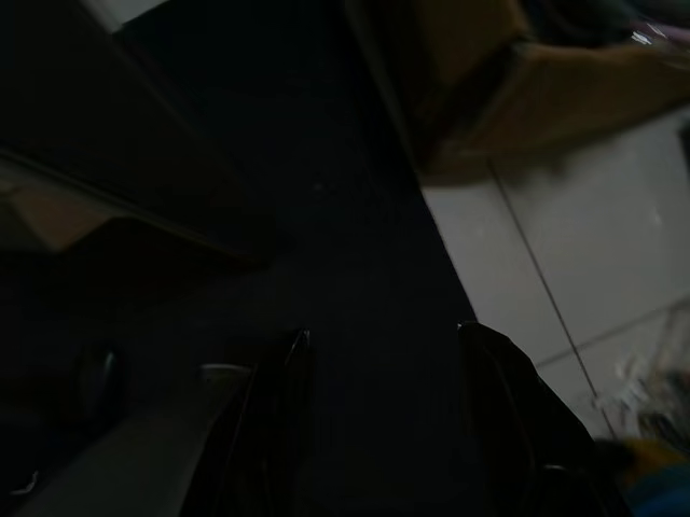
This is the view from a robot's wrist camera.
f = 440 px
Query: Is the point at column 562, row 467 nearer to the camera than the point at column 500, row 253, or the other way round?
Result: That would be the point at column 562, row 467.
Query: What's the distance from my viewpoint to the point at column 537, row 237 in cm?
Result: Roughly 70.5 cm.
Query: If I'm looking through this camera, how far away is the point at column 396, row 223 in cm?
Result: Depth: 68.8 cm.
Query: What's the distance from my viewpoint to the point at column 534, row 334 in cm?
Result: It's 68.9 cm away.
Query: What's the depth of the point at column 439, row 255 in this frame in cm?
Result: The point at column 439, row 255 sits about 68.8 cm away.
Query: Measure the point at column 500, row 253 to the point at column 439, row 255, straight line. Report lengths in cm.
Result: Just about 10.1 cm.
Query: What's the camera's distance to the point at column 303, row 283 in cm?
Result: About 67.3 cm from the camera.
